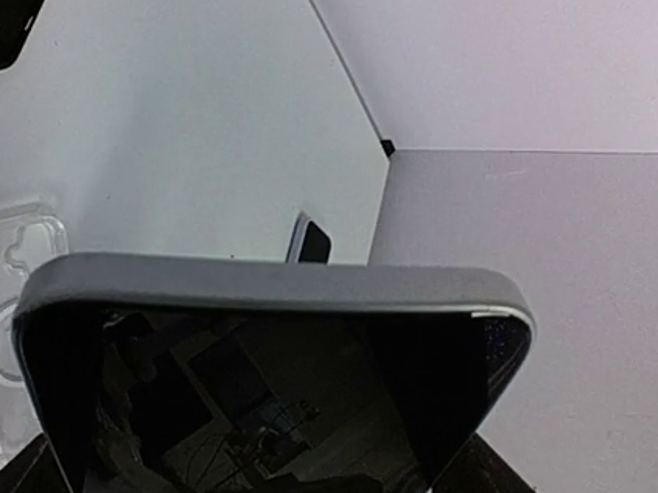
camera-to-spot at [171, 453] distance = 7 centimetres
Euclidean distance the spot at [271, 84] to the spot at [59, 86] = 26 centimetres
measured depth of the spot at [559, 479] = 61 centimetres
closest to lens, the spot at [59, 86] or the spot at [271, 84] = the spot at [59, 86]
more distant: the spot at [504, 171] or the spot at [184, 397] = the spot at [504, 171]
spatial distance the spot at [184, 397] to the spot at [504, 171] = 84 centimetres
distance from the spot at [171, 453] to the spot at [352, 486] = 3 centimetres
